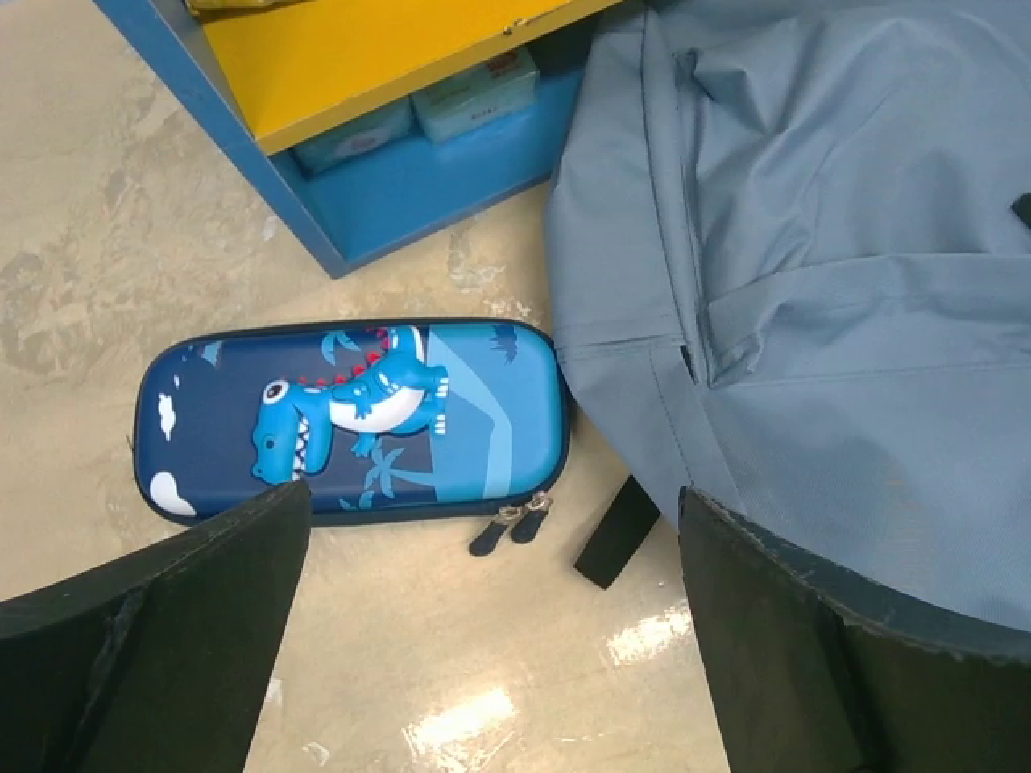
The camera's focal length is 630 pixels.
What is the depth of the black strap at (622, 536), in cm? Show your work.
True size ≈ 2.5 cm
Endpoints: (601, 522), (638, 547)
Apparent size = √((638 − 601)² + (547 − 522)²) = 45 px
Depth = focal length × true size ÷ apparent size = 630 × 2.5 ÷ 45 = 35.0 cm
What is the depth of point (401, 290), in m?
0.37
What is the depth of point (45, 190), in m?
0.37
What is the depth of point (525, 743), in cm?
32.9
